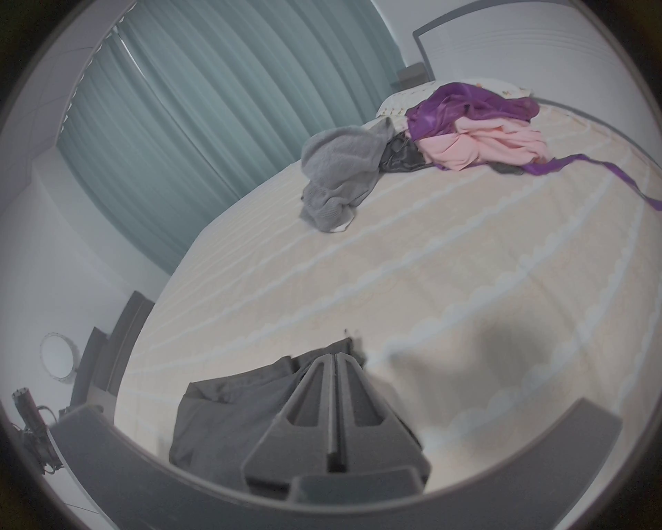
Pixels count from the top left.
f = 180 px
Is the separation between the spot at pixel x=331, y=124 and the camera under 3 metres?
Yes
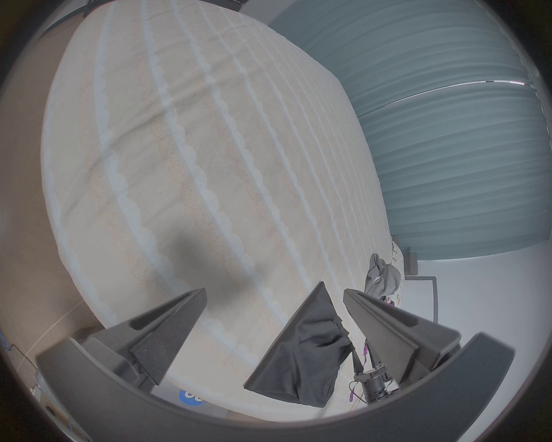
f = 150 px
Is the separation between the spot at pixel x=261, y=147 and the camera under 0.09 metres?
No
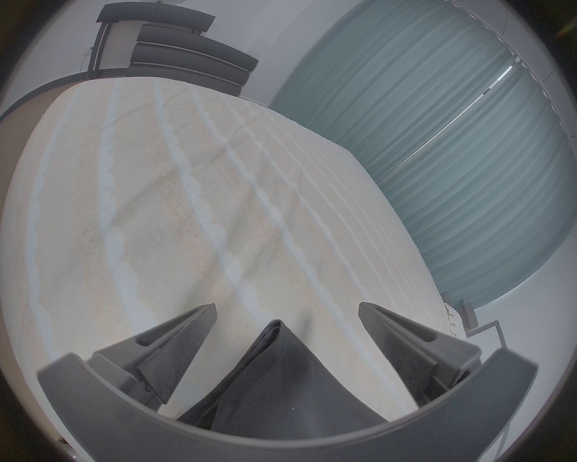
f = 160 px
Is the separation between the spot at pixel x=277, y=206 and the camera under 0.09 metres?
No
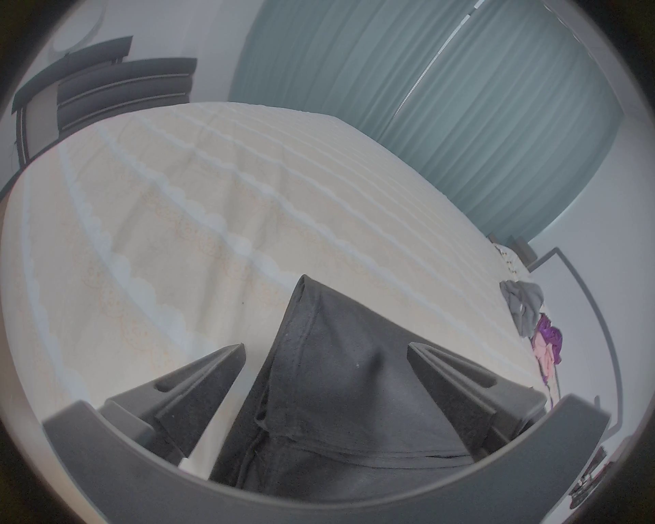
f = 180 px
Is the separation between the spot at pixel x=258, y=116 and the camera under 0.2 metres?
No
